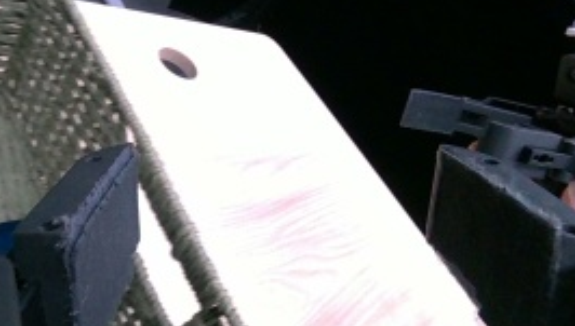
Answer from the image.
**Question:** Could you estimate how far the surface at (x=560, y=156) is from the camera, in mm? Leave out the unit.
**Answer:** 246

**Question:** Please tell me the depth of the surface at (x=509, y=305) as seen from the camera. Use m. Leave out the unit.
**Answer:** 0.081

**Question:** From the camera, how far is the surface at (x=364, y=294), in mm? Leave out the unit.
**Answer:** 473

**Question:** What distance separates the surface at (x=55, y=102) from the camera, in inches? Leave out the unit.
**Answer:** 10.9

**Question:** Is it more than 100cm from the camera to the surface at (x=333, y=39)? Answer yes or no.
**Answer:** yes

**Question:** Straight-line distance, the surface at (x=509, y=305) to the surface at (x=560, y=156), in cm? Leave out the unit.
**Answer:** 19.5

